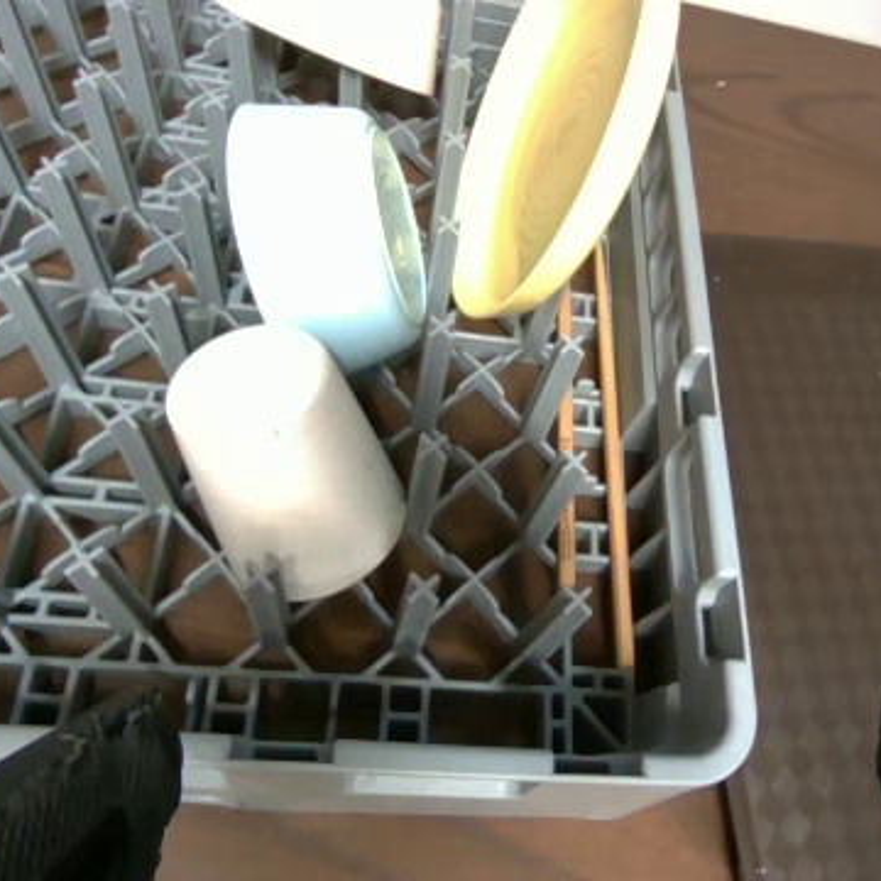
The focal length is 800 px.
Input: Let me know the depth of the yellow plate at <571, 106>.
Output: 36.3cm.
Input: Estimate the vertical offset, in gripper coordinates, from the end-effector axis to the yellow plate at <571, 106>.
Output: 5.0cm up.
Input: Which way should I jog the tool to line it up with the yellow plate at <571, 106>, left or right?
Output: Right.
